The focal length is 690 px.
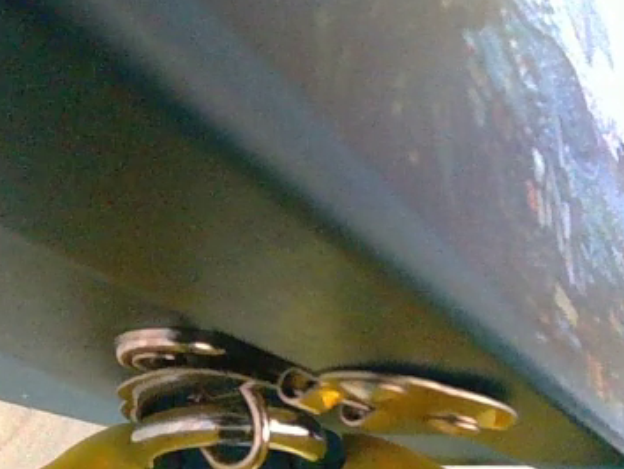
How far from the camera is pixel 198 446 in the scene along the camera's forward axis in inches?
3.35

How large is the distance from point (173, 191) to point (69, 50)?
0.014m

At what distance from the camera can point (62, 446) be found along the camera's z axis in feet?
0.525

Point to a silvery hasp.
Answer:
[393,401]

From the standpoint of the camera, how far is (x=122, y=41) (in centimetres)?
3.9

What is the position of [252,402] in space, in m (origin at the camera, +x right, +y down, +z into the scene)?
(-0.007, 0.019, 0.080)

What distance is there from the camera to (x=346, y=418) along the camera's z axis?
0.084 m

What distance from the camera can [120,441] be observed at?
0.280ft

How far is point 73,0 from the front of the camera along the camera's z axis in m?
0.037

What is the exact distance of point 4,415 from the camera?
0.477 feet

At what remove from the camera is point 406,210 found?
6.1cm

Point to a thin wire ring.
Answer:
(238, 427)

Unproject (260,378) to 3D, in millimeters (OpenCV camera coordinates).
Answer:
(-6, 17, 83)
